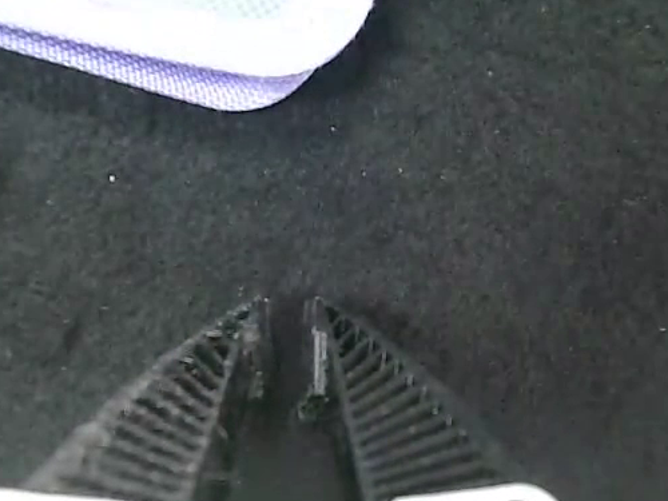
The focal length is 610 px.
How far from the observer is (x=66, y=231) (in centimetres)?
14.6

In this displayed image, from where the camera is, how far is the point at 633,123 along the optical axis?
158mm

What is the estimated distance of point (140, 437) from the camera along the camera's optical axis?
0.10 metres

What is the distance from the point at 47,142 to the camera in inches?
5.75

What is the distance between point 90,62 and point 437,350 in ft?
0.36

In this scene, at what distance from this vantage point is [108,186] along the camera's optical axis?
0.15 m

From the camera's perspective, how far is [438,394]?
105 mm

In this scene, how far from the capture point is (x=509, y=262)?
0.508ft

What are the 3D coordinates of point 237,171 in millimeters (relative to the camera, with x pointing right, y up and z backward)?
(-24, 20, -149)

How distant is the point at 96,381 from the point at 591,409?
0.12m

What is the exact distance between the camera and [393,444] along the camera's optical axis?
95mm

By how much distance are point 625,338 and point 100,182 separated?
0.452 ft

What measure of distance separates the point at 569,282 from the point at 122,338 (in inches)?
4.43

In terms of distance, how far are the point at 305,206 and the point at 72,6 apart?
68mm

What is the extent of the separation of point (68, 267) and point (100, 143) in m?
0.03

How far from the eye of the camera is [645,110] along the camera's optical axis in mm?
159

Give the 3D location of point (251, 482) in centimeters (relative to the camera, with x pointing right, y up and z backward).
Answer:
(-1.9, -5.2, -13.8)

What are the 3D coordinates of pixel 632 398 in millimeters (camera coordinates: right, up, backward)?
(76, -38, -158)
